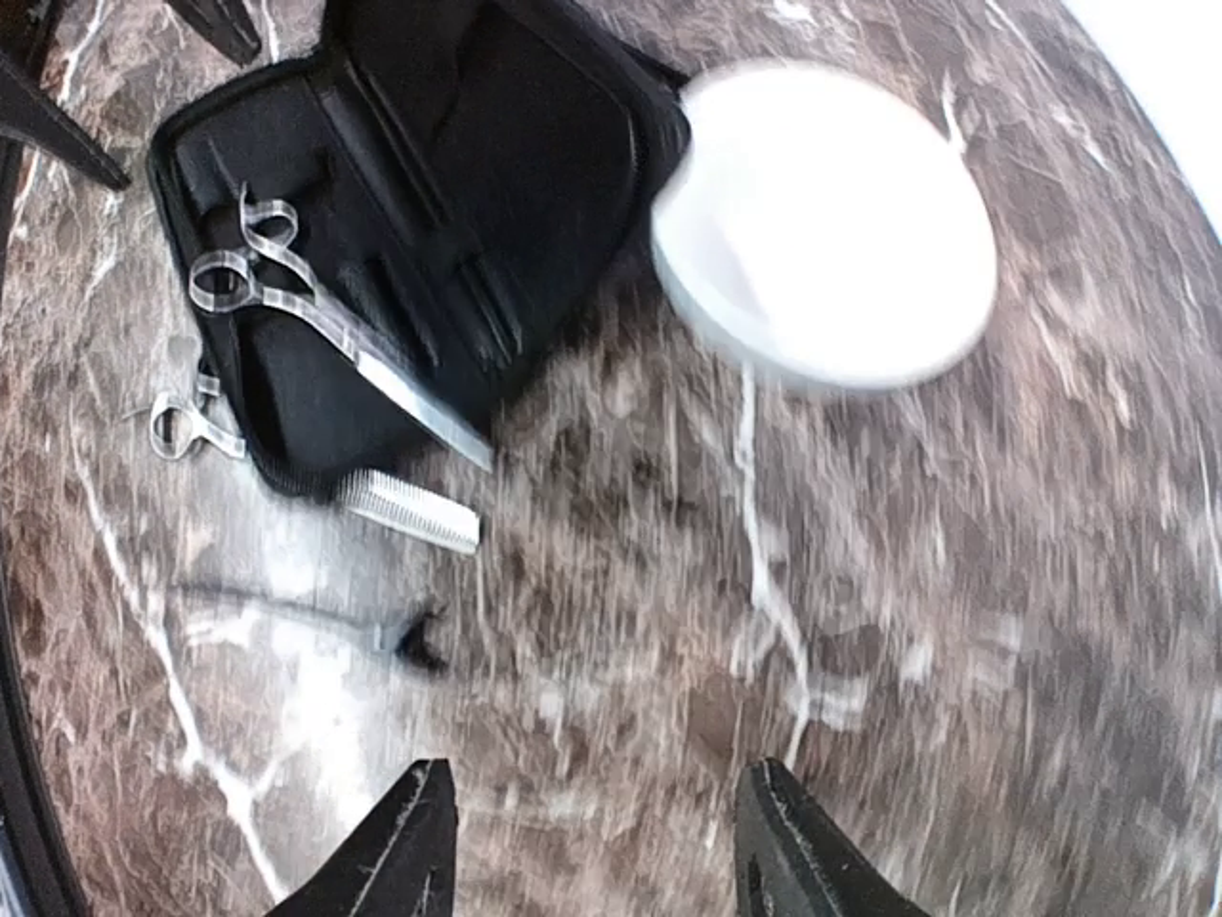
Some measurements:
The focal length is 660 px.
Q1. Sweeping sideways from the photo's centre, which direction gets you to the silver scissors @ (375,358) before you hit the edge, right or left?
A. left
B. right
A1. A

Q2. Stitching this image onto the left end of a panorama, would the toothed silver blade sit nearer the stitch line than the far edge?
A. no
B. yes
A2. A

Q3. Someone sharing the camera's viewpoint is told to glance toward the toothed silver blade. With 12 o'clock straight ahead, should they glance nearer 3 o'clock or 9 o'clock?
A. 9 o'clock
B. 3 o'clock
A3. A

